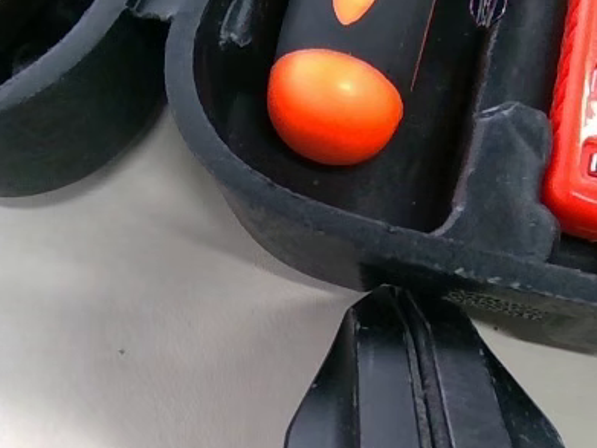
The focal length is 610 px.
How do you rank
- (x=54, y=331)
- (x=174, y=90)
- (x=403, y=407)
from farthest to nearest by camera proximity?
(x=54, y=331), (x=174, y=90), (x=403, y=407)

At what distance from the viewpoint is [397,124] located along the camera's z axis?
10.8 centimetres

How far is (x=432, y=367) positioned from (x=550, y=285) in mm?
17

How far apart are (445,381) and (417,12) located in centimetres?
6.4

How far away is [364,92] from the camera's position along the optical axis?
0.094m

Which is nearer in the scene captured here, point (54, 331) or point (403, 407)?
point (403, 407)

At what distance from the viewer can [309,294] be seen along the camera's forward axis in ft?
0.342

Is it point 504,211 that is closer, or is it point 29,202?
point 504,211

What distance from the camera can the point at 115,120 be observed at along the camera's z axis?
110mm

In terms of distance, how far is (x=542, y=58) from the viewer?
103 millimetres

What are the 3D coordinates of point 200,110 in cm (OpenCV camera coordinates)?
(-1.3, -1.5, 8.4)

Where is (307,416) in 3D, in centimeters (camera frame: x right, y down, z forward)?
(0.1, 2.2, 6.8)

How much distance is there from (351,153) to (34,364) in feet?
0.210

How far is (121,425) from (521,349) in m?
0.067

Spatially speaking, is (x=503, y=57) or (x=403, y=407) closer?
(x=403, y=407)

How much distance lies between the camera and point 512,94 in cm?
10.1

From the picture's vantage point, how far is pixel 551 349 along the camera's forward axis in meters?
0.095

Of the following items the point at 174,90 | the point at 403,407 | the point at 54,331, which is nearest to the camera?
the point at 403,407

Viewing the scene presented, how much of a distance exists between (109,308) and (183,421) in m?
0.024

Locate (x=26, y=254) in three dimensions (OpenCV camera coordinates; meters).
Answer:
(-0.049, 0.006, 0.113)

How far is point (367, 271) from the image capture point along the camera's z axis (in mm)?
86

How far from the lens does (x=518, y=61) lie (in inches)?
4.06

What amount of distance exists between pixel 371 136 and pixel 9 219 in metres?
0.069
